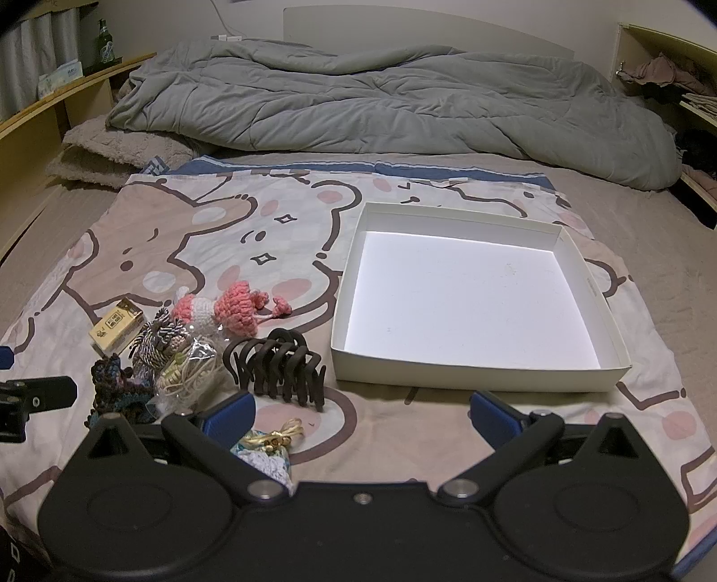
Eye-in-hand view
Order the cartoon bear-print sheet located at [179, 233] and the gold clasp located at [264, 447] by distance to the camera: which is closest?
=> the gold clasp
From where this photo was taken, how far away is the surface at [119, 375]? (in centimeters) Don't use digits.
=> twenty-four centimetres
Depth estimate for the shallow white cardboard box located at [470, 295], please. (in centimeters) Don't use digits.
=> forty centimetres
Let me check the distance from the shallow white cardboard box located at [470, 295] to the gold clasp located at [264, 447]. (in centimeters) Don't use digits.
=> thirty centimetres
